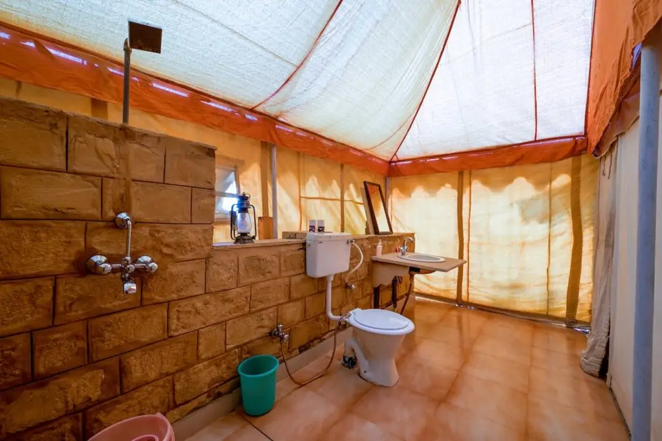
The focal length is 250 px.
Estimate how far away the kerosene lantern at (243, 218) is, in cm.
163.1
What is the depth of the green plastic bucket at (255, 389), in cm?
144.4
